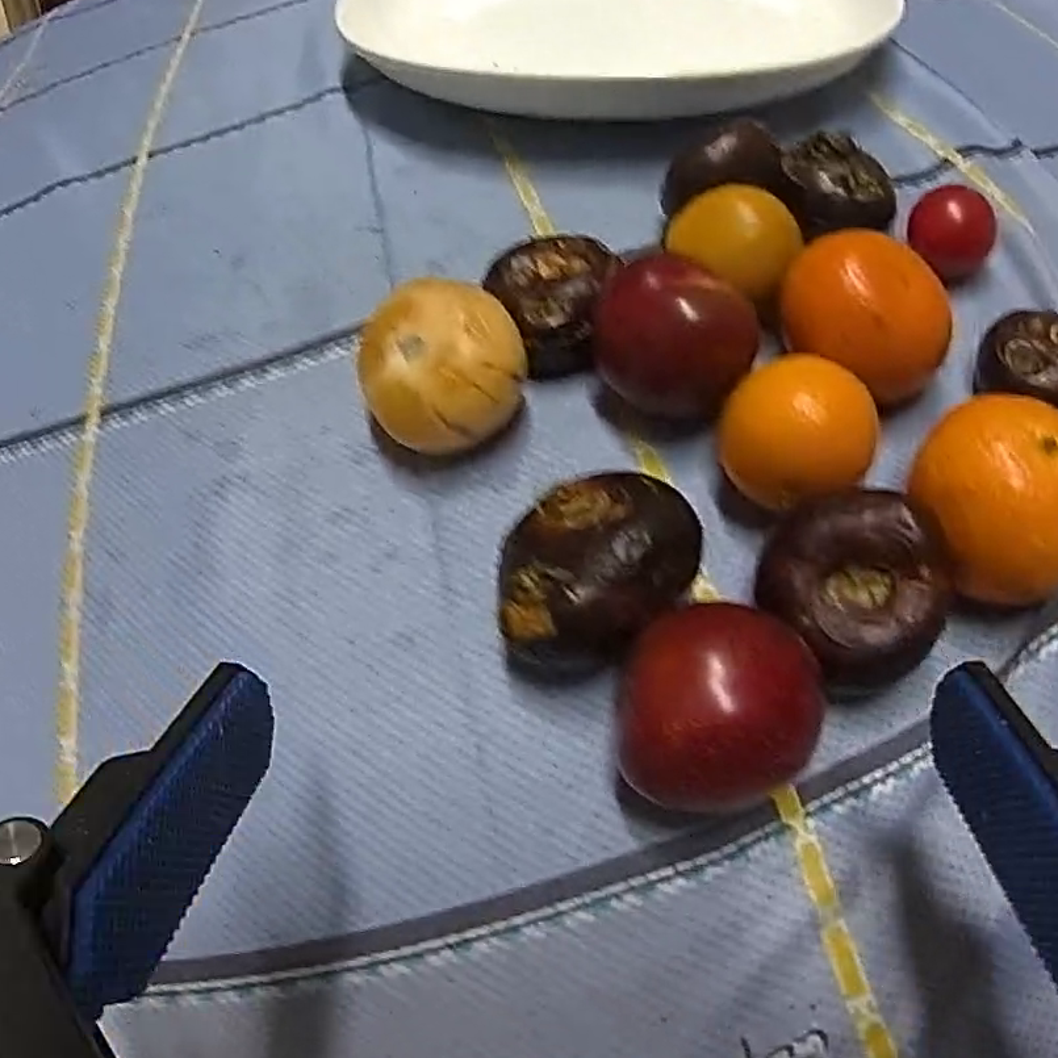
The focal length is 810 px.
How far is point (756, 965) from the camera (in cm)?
12.3
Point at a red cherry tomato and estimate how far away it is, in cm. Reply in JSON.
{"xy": [949, 226], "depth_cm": 22.0}
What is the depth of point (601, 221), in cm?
25.7
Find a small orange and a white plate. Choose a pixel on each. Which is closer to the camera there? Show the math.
Small orange: at (795, 422), depth ~ 16.7 cm
White plate: at (627, 7), depth ~ 35.7 cm
Comparison: 16.7 < 35.7
Closer: small orange
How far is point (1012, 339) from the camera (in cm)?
19.1
